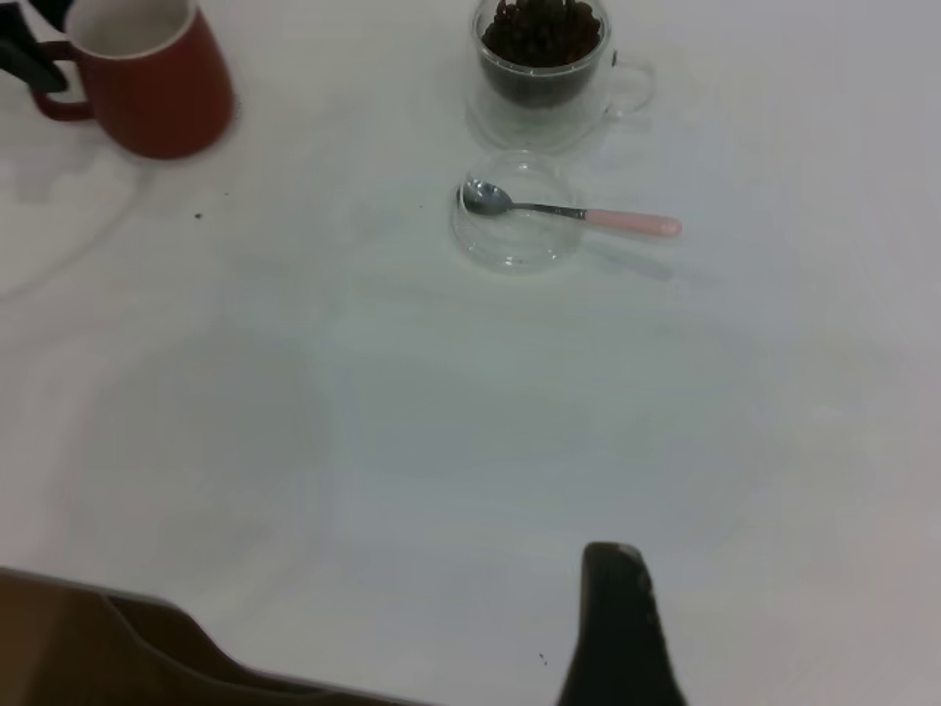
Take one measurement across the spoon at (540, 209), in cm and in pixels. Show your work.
True size ≈ 14.2 cm
Edge pixels: (462, 194), (673, 235)
Size in pixels = √((673 − 462)² + (235 − 194)²) = 215 px
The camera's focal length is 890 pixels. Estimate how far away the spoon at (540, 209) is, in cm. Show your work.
Depth = focal length × true size ÷ size in pixels = 890 × 14.2 ÷ 215 = 58.8 cm
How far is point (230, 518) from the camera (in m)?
0.501
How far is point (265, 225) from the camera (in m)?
0.603
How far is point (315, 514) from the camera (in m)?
0.500
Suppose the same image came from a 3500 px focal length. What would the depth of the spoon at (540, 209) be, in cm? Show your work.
Depth = focal length × true size ÷ size in pixels = 3500 × 14.2 ÷ 215 = 231.2 cm
